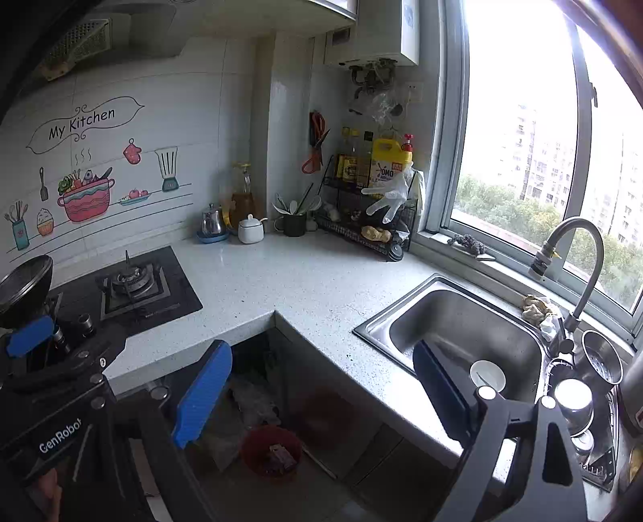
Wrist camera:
how far away is the steel sink near (462, 337) from the camera in this shot
Give it in cm. Digits only.
Answer: 64.5
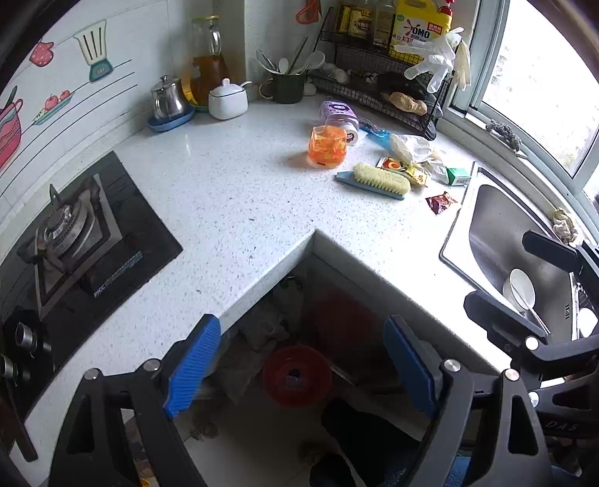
how far away is the whole desk near (235, 194) from the camera in this shot
Give it in cm. Digits only.
Answer: 32.7
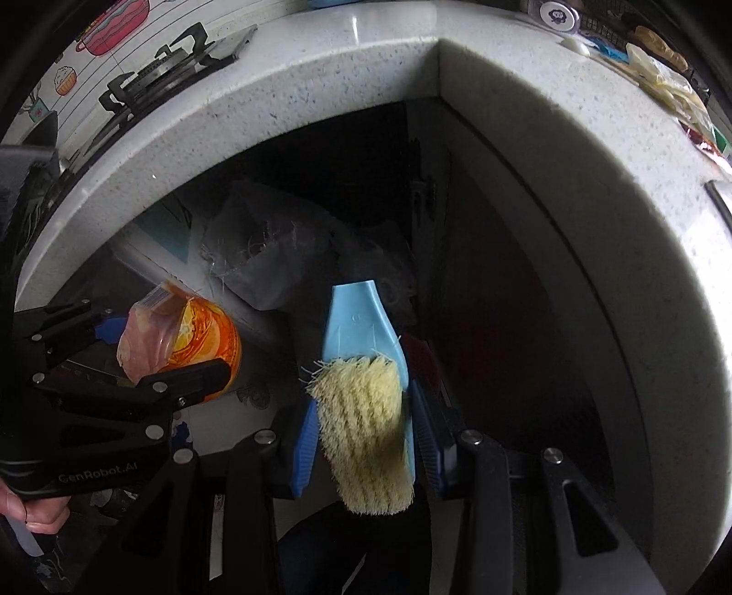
how far away is the spot at (240, 123) from the camera in this shot
Give it in cm. Digits only.
Answer: 13.1
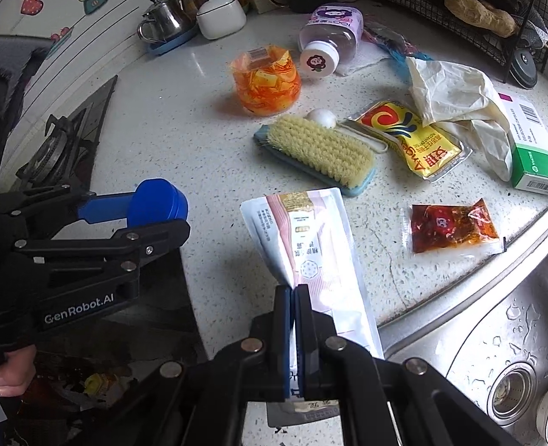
how far away is the tipped purple-labelled jar near (331, 42) from the camera in this shot
Give it in cm. Digits only.
Answer: 22.3
